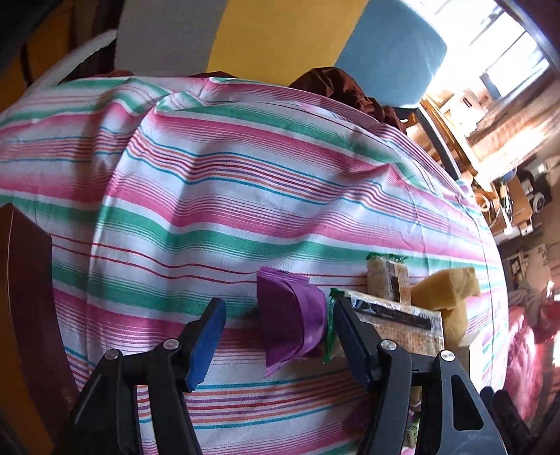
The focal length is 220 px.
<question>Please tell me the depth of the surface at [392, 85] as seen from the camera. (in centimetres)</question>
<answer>Roughly 51.4 centimetres.</answer>
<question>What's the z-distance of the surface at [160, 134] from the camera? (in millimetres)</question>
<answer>151 millimetres from the camera.</answer>
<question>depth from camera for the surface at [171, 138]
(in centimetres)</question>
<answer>Looks like 15.8 centimetres.</answer>
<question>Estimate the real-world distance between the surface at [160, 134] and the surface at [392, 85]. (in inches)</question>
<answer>approx 30.2 inches</answer>
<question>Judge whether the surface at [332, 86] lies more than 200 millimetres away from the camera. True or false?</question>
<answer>True.</answer>
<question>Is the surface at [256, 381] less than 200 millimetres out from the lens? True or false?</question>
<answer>True.</answer>
